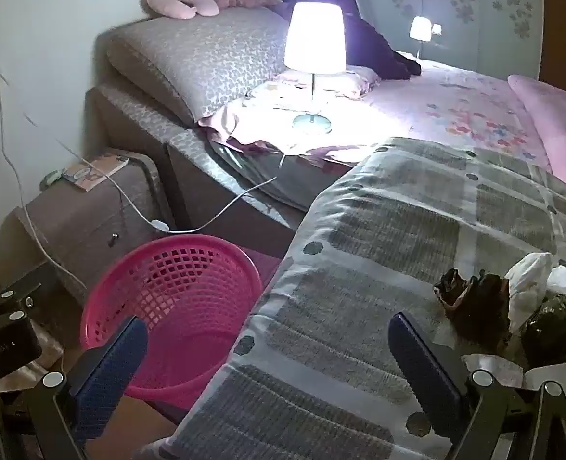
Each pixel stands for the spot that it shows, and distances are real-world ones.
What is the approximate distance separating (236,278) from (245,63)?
0.968 meters

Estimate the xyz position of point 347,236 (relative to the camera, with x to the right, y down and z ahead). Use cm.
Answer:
(5.5, 0.6, 25.0)

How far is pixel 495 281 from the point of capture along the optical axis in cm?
16.2

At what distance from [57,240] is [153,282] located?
51.9 cm

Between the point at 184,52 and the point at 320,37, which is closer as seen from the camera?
the point at 320,37

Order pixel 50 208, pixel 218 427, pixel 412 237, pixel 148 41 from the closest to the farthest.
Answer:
pixel 218 427, pixel 412 237, pixel 50 208, pixel 148 41

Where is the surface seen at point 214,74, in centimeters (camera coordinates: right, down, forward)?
(-22.7, -53.4, 90.3)

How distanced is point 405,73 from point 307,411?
153.8cm

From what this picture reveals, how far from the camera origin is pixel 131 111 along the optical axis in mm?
841

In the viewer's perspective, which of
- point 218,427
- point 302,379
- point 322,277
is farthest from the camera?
point 322,277

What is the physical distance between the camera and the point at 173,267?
0.373 m

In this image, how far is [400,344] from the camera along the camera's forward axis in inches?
3.87

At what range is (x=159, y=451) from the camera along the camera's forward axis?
14.5 cm

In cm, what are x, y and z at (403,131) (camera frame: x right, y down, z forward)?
(34.4, -28.0, 76.3)

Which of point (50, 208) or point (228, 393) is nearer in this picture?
point (228, 393)

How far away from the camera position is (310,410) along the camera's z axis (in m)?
0.149

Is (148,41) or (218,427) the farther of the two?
(148,41)

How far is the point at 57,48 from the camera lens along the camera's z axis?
0.670 metres

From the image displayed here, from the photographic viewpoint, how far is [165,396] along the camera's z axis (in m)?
0.205

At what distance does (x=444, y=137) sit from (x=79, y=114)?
1237 millimetres

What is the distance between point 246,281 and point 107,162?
82.7cm

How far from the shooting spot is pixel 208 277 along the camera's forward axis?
38.0cm

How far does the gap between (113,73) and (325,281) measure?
3.822 ft
